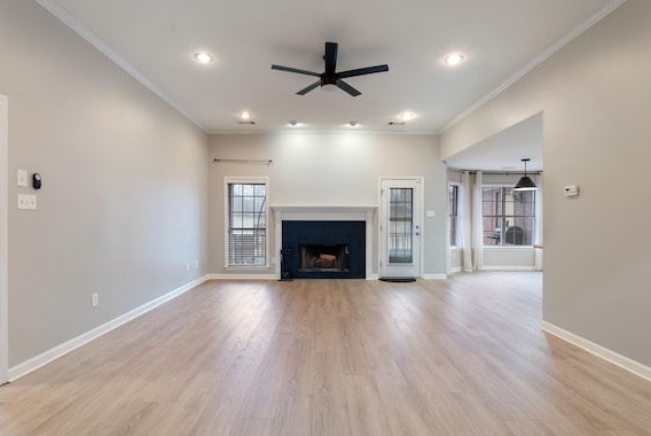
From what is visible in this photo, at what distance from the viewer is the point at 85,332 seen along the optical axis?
2.79m

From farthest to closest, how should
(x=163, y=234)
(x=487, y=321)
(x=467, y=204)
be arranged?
(x=467, y=204) → (x=163, y=234) → (x=487, y=321)

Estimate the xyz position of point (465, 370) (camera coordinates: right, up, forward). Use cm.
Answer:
(106, -115, 230)

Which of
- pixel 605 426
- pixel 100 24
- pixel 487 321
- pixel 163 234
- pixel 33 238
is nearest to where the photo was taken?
pixel 605 426

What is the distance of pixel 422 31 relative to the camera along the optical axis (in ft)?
9.50

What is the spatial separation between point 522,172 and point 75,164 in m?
8.76

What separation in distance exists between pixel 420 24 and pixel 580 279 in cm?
271

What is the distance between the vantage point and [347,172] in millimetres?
6134

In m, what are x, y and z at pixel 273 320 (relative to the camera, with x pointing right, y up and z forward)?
(-0.59, -1.17, 3.46)

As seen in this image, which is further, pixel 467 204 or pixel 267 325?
pixel 467 204

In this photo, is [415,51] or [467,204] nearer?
[415,51]

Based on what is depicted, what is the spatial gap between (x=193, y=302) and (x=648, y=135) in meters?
4.97

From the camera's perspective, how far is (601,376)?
2204 millimetres

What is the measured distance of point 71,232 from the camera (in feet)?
8.85

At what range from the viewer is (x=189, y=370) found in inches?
89.6

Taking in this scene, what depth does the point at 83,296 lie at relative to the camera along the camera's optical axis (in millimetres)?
2792

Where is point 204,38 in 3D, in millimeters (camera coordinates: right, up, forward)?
(-1157, 1708, 2994)

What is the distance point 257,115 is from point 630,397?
17.3 ft

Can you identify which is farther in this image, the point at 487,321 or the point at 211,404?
the point at 487,321

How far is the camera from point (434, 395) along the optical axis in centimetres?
194

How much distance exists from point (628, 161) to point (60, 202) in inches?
181

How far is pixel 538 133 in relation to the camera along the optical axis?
4.28 m

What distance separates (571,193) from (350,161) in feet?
12.6
